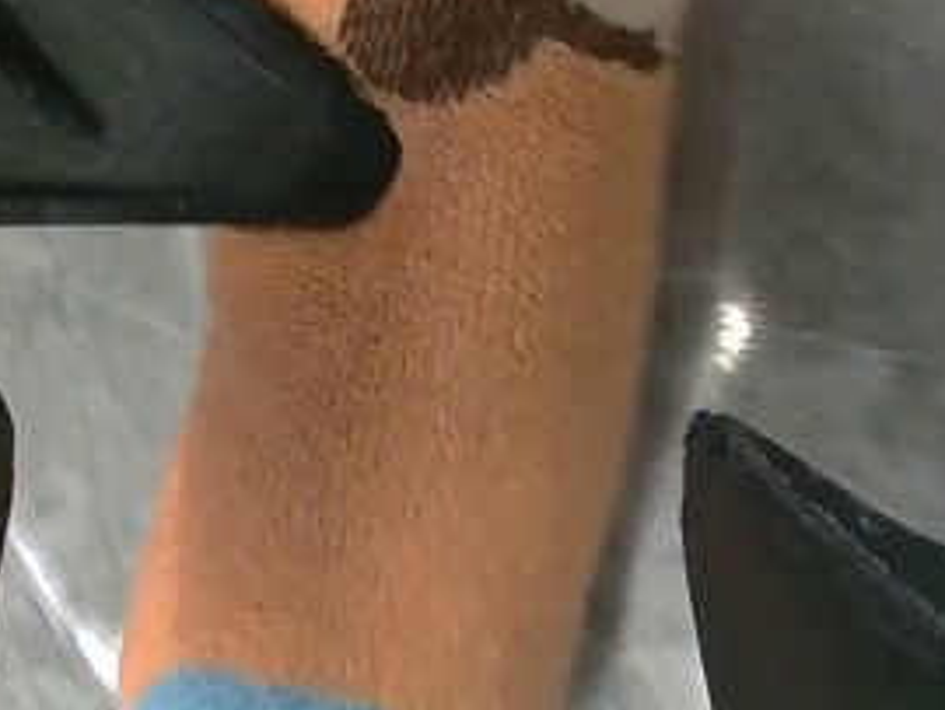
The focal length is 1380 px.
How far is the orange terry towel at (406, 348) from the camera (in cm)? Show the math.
Physical size ≈ 5.4 cm
Endpoints: (212, 322), (638, 380)
Size in the image = √((638 - 212)² + (380 - 322)²) = 430 px
Distance = focal length × physical size / size in the image = 1380 × 5.4 / 430 = 17.3 cm
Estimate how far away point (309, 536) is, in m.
0.165
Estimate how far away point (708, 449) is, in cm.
14.2
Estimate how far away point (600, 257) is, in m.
0.163
